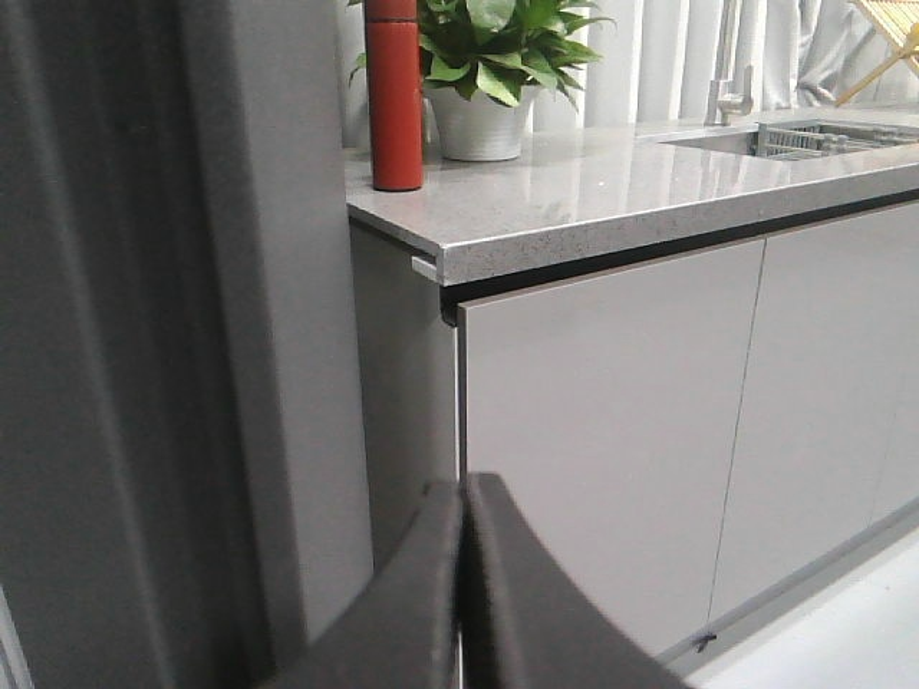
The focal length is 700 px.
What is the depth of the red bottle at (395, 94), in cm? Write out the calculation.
Physical size ≈ 7.1 cm
Edges: (369, 96), (420, 94)
Size in the image = √((420 - 369)² + (96 - 94)²) = 51 px
Depth = focal length · physical size / size in the image = 700 · 7.1 / 51 = 97.5 cm
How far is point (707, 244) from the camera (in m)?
0.97
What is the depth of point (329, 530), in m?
0.23
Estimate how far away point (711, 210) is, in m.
0.90
